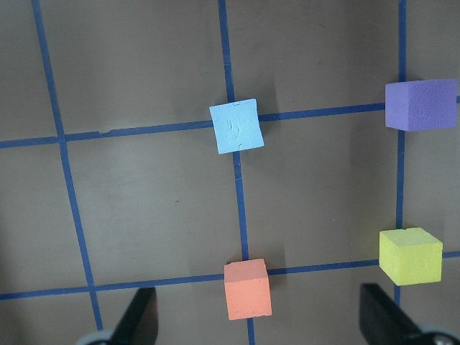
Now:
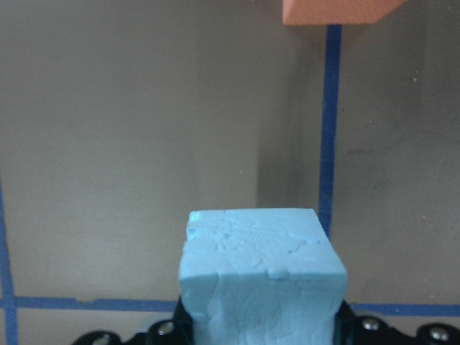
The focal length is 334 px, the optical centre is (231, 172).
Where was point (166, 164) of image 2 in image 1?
[139, 46]
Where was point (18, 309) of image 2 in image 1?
[67, 142]
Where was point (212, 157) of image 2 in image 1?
[163, 40]
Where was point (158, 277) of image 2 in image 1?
[143, 113]
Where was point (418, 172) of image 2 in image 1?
[273, 37]
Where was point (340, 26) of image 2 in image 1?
out of view
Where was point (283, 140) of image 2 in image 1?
[200, 26]
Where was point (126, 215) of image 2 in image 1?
[122, 78]
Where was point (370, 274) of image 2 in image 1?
[257, 98]
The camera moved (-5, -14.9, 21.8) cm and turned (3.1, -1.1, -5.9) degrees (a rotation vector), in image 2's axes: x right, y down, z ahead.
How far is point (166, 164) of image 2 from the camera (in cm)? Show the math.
Match in image 1: (139, 46)
Lens distortion: small
Without the rotation = (139, 46) rotated by (-3.1, 1.1, 5.9) degrees = (160, 59)
Disparity in y = 59 - 164 = -105 px
Pixels from centre = 59 - 172 = -113 px
Depth = (focal length * move down - pixels from centre * move ahead) / disparity = (334 * (-14.9) - (-113) * 21.8) / (-105) = (-4976.6 - (-2463.4)) / (-105) = -2513.2 / (-105) = 23.9 cm
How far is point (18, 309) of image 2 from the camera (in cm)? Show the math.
Match in image 1: (67, 142)
Lens distortion: small
Without the rotation = (67, 142) rotated by (-3.1, 1.1, 5.9) degrees = (79, 144)
Disparity in y = 144 - 309 = -165 px
Pixels from centre = 144 - 172 = -28 px
Depth = (focal length * move down - pixels from centre * move ahead) / disparity = (334 * (-14.9) - (-28) * 21.8) / (-165) = (-4976.6 - (-610.4)) / (-165) = -4366.2 / (-165) = 26.5 cm
